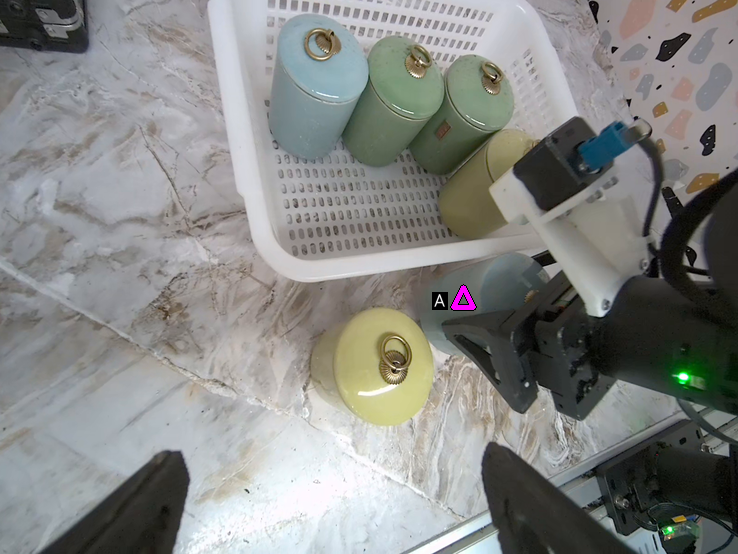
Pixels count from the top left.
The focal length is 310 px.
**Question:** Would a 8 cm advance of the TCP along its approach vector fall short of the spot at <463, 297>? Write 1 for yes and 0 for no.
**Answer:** 1

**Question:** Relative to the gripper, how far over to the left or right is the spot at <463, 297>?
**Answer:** 10.3 cm to the right or so.

